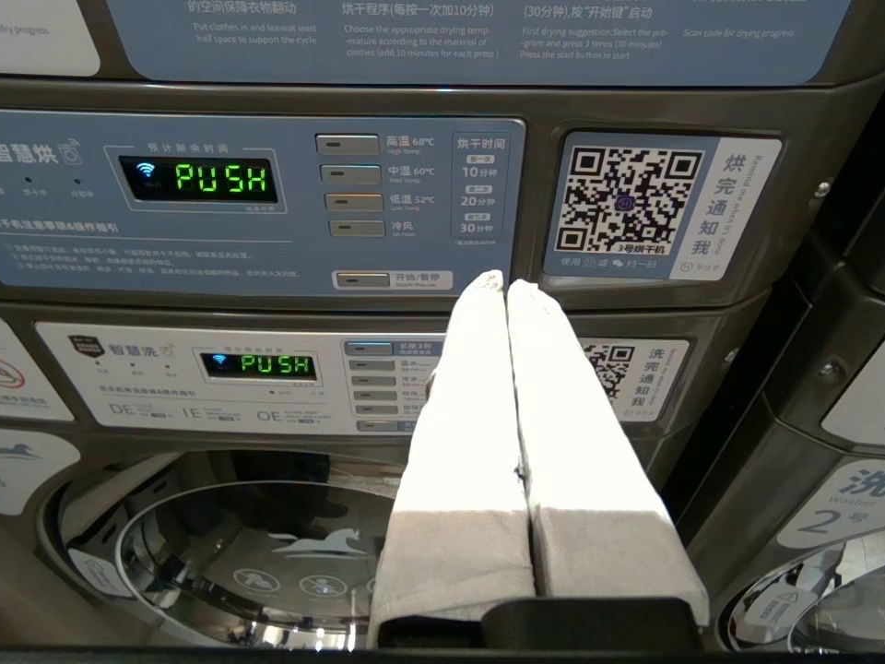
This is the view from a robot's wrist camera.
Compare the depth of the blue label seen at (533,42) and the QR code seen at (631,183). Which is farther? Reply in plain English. Measured from the camera, the farther of the blue label seen at (533,42) and the QR code seen at (631,183) is the QR code.
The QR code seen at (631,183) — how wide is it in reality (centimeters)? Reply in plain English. Width-wise, the QR code seen at (631,183) comes in at 6.1 centimeters.
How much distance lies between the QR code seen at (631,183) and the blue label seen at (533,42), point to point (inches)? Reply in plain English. The QR code seen at (631,183) and the blue label seen at (533,42) sit about 3.4 inches from each other.
